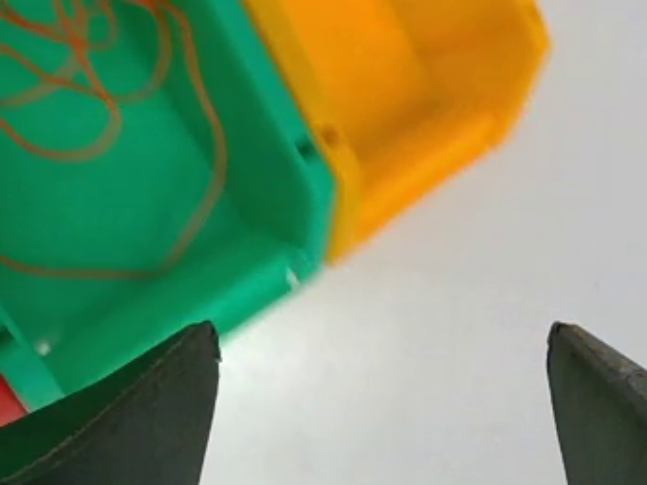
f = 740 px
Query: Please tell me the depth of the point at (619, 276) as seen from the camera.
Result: around 440 mm
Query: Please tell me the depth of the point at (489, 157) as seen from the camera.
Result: around 391 mm
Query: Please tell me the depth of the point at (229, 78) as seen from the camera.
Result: around 257 mm
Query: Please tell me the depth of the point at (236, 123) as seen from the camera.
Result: around 270 mm
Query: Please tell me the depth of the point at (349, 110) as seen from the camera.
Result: around 345 mm
